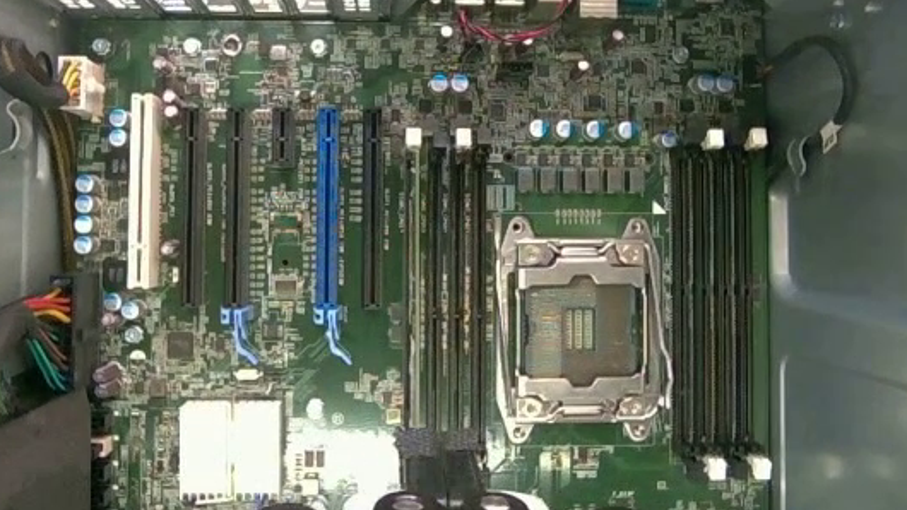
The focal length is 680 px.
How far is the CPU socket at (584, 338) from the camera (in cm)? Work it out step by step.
Physical size ≈ 8.3 cm
Edges: (584, 238), (584, 421)
Apparent size = 421 - 238 = 183 px
Distance from the camera = focal length × physical size / apparent size = 680 × 8.3 / 183 = 30.8 cm
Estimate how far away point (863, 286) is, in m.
0.26
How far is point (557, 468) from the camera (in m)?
0.31
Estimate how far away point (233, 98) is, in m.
0.31
